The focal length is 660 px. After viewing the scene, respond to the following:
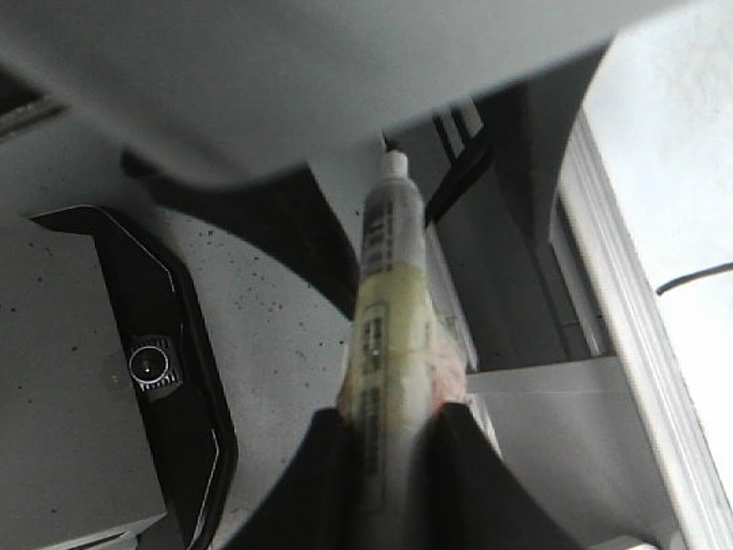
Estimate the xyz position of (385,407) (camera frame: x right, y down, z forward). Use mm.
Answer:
(3, 22, 109)

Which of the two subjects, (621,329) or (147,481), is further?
(147,481)

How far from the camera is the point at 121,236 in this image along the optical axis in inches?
37.48

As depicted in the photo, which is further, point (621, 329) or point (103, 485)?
point (103, 485)

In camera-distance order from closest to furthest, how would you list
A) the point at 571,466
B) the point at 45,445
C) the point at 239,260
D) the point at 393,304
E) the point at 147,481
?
the point at 393,304
the point at 571,466
the point at 45,445
the point at 147,481
the point at 239,260

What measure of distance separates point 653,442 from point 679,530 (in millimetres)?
35

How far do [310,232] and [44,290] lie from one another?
2.231 ft

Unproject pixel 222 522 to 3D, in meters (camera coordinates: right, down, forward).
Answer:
(-0.218, 0.375, 1.018)

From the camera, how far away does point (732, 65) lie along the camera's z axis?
23.3 cm

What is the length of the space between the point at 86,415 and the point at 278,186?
0.677 m

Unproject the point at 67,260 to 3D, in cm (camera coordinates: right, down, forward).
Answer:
(-35.5, -1.7, 80.1)

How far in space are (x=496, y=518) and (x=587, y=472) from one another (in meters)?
0.399

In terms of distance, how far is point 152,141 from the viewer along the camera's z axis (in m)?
0.051

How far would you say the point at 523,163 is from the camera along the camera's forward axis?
0.135 meters

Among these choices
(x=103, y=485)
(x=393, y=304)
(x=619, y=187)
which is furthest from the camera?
(x=103, y=485)

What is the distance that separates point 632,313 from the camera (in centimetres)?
26.1

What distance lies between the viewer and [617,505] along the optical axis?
41.5cm

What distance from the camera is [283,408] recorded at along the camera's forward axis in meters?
1.056

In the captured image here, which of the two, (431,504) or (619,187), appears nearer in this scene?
(431,504)

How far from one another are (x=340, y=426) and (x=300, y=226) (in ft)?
0.142

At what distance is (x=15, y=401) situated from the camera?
2.037 feet

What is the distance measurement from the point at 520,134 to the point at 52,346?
68.4cm

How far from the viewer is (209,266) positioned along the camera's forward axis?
1.090 meters
